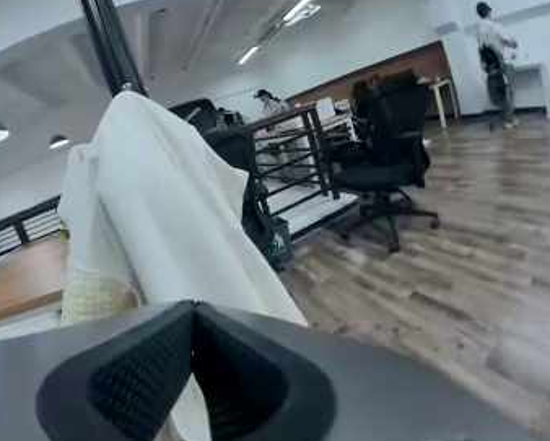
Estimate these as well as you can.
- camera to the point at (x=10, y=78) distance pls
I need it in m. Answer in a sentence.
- The point at (x=10, y=78) has a depth from the camera of 2.274 m.
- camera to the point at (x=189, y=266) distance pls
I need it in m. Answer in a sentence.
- The point at (x=189, y=266) has a depth from the camera of 0.176 m.
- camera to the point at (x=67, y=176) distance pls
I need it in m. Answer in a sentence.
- The point at (x=67, y=176) has a depth from the camera of 0.292 m.
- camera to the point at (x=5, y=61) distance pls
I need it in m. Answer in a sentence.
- The point at (x=5, y=61) has a depth from the camera of 0.793 m.
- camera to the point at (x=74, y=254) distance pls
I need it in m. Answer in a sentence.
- The point at (x=74, y=254) has a depth from the camera of 0.151 m.
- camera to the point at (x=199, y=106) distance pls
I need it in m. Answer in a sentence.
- The point at (x=199, y=106) has a depth from the camera of 0.915 m.
